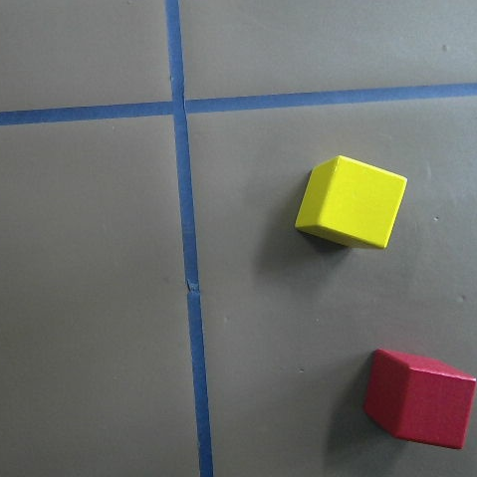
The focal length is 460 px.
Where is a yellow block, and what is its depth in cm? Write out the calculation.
Pixel: (352, 200)
Endpoints: (307, 189), (395, 217)
Size in the image = √((395 - 307)² + (217 - 189)²) = 92 px
Physical size ≈ 6.2 cm
Distance = focal length × physical size / size in the image = 460 × 6.2 / 92 = 31.0 cm
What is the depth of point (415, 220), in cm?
35.2
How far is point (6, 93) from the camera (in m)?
0.34
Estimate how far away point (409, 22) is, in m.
0.35
